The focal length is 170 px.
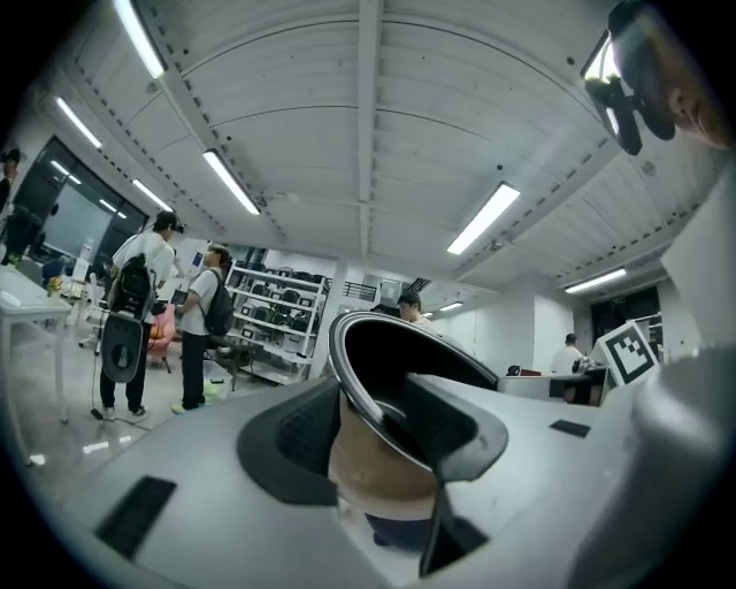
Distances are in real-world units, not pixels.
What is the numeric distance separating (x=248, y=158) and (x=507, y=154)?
2873 mm

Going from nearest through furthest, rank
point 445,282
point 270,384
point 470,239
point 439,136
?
point 439,136, point 470,239, point 270,384, point 445,282

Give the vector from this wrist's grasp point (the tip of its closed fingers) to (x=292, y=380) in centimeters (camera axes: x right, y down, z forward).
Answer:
(-133.5, 139.6, 242.1)

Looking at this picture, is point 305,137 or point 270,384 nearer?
point 305,137

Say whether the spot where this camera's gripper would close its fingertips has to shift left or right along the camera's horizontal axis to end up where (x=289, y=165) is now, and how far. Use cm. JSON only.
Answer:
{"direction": "left", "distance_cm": 103.3}

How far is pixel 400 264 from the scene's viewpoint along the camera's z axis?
3.58 metres

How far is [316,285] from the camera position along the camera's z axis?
112.33 inches

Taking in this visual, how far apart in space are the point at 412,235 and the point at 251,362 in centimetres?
343.2

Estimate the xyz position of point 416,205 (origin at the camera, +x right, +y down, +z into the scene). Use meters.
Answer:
(0.565, -1.132, 2.086)

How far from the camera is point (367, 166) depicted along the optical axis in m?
1.46

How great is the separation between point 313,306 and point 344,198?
5.714 ft

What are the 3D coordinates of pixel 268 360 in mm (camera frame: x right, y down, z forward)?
(-2111, 1380, 3061)

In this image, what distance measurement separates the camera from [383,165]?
1603 mm

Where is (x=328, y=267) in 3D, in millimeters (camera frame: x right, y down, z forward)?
(-1162, -643, 4379)

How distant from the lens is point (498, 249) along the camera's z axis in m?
2.15

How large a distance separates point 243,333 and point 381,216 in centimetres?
308.7

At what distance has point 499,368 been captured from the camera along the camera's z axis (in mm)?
2947

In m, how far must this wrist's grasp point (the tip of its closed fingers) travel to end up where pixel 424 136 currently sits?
1.87

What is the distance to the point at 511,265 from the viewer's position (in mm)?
2739

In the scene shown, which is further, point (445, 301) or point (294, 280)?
point (445, 301)

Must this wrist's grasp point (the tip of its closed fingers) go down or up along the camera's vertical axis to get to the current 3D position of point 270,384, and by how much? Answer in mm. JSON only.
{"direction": "down", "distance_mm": 1461}

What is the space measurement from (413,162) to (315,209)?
5.442ft

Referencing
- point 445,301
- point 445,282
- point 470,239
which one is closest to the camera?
point 470,239

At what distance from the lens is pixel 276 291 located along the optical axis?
3.02 meters

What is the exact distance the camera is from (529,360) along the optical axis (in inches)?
92.16

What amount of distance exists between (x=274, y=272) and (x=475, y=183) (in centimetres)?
343.8

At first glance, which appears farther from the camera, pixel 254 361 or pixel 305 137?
pixel 254 361
